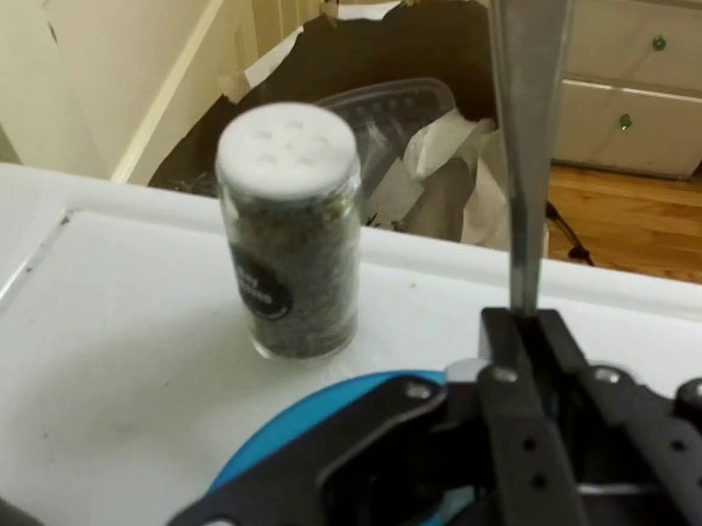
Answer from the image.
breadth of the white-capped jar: 4.0cm
